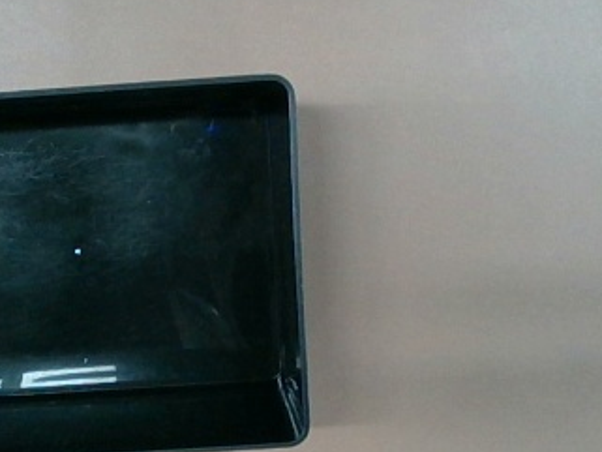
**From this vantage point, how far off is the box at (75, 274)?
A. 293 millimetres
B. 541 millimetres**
B

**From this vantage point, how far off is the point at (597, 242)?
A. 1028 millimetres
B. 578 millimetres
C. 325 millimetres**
B

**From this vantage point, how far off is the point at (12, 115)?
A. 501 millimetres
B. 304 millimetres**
A

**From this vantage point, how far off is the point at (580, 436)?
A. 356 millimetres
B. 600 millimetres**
B

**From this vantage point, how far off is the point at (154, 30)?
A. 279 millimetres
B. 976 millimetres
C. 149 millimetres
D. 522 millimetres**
D

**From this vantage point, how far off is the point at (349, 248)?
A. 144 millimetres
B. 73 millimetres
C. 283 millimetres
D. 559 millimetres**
D

